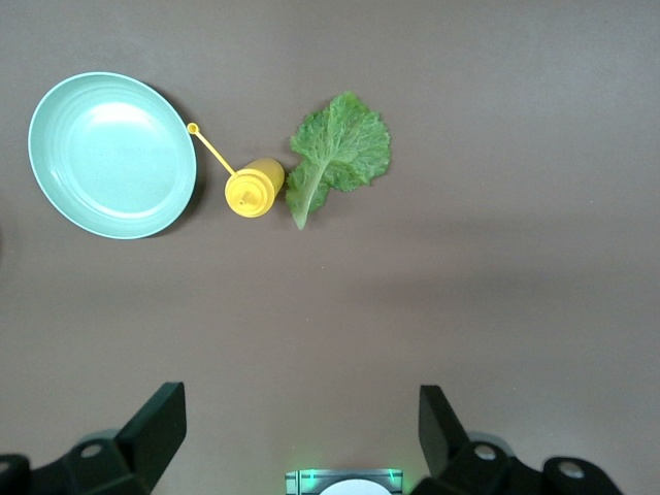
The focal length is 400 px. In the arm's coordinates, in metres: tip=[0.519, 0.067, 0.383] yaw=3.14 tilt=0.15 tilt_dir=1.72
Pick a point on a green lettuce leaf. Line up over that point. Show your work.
Green lettuce leaf: at (342, 139)
Where the gripper would land: (315, 218)
Offset right in the image ≈ 0.036 m
Offset up in the image ≈ 0.102 m
Image right, in the arm's axes = (cos(yaw), sin(yaw)) = (cos(3.14), sin(3.14)) = (-1.000, 0.002)
Image up, in the arm's axes = (-sin(yaw), cos(yaw)) = (-0.002, -1.000)
Move = offset right * image right + offset up * image up = 0.036 * (-1.000, 0.002) + 0.102 * (-0.002, -1.000) = (-0.036, -0.102) m
Target = tip + move = (0.519, 0.067) + (-0.036, -0.102) = (0.483, -0.035) m
Length of the move = sqrt((-0.036)^2 + (-0.102)^2) = 0.108 m
Lined up already (within 0.02 m)? 0.108 >= 0.02, so no
